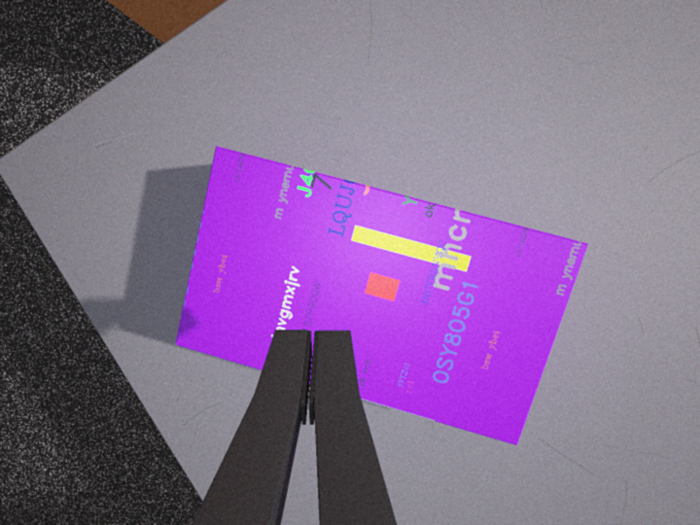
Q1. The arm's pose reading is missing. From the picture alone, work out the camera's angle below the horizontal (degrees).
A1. 81

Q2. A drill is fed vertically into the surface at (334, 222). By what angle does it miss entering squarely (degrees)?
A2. 0

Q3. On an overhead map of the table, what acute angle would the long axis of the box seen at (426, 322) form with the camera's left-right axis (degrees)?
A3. 15

